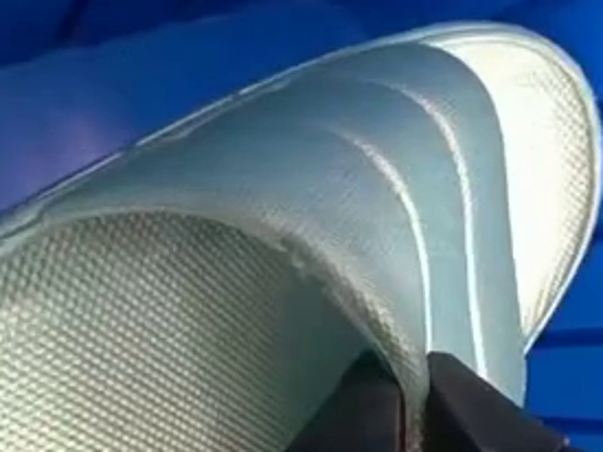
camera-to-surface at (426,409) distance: 0.09 m.
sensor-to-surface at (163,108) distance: 0.20 m.
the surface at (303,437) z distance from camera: 0.07 m.
